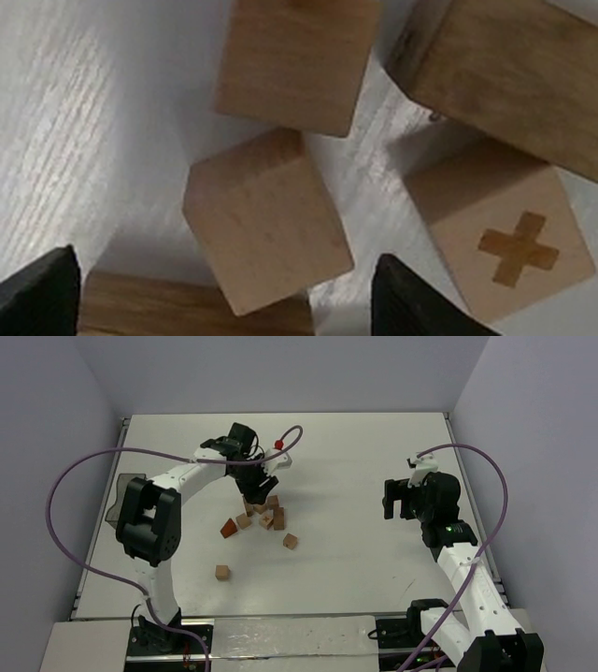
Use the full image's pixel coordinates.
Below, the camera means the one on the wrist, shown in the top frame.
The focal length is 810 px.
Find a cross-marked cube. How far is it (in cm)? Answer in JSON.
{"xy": [503, 225], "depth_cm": 17.8}
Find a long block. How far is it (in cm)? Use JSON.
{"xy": [549, 77], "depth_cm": 16.8}
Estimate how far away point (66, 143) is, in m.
0.20
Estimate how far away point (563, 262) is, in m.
0.18
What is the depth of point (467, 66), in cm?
16.7
